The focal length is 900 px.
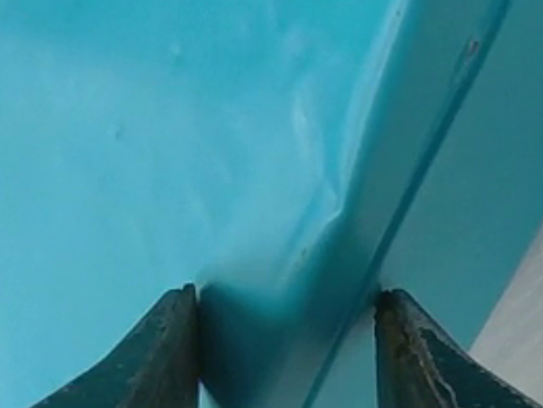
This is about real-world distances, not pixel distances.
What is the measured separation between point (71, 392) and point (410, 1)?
2.38 inches

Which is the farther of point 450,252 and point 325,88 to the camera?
point 450,252

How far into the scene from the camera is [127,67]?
15.3 centimetres

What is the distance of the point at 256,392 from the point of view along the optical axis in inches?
5.45

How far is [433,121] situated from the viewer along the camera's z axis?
0.398 feet

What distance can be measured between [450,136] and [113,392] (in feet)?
0.190

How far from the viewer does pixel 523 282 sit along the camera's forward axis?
7.10 inches

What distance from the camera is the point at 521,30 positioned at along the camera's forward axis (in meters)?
0.121

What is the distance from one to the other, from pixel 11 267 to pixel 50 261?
17 millimetres

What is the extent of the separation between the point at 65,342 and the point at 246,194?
0.067 meters

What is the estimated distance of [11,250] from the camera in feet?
0.635

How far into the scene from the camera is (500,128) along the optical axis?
134 millimetres

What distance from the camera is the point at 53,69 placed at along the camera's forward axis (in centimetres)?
17.2

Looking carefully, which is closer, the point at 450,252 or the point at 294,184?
the point at 294,184

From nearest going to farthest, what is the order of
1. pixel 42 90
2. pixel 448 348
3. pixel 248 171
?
1. pixel 448 348
2. pixel 248 171
3. pixel 42 90

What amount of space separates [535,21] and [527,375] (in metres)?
0.087

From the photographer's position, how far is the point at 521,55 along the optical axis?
12.5 cm

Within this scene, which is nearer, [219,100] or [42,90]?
[219,100]

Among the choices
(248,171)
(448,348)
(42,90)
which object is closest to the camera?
(448,348)

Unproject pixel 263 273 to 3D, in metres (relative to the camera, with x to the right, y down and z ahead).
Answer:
(-0.001, 0.010, 0.134)

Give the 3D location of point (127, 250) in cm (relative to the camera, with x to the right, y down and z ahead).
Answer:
(-2.5, 0.8, 16.0)

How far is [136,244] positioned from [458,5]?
0.073 m

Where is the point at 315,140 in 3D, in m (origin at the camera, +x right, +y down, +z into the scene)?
(0.006, -0.009, 0.123)
